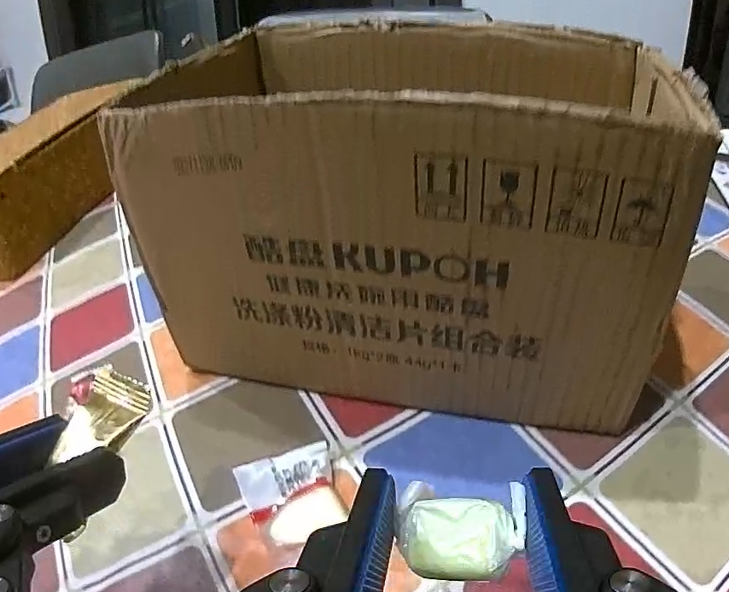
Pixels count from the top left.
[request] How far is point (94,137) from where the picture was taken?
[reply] Maybe 461 millimetres.
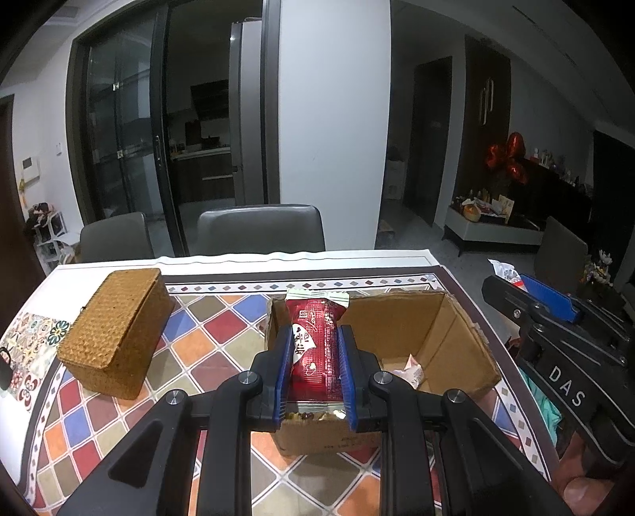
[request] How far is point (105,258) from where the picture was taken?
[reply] Maybe 654 millimetres.
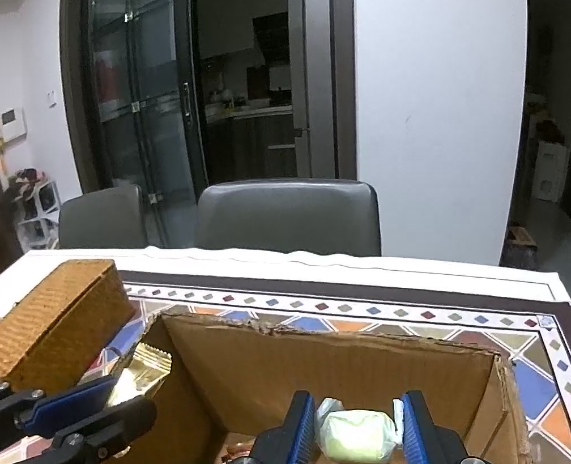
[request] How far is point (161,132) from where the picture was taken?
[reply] Maybe 1634 millimetres.
